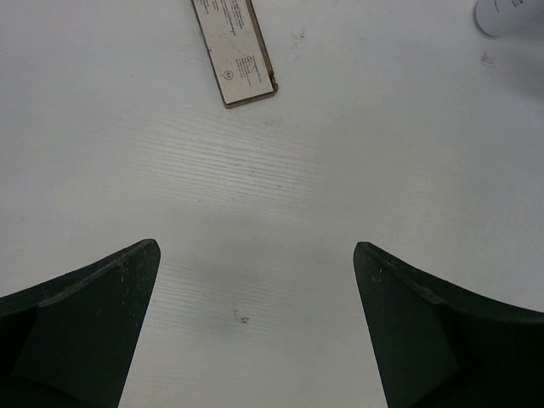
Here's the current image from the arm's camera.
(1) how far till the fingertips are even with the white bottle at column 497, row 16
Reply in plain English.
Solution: Moving straight along its axis, the tool tip reaches the level of the white bottle at column 497, row 16 after 25.9 cm.
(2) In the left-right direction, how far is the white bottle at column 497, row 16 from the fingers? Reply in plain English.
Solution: Taken left-right from the claw, the white bottle at column 497, row 16 is located 22.1 cm right.
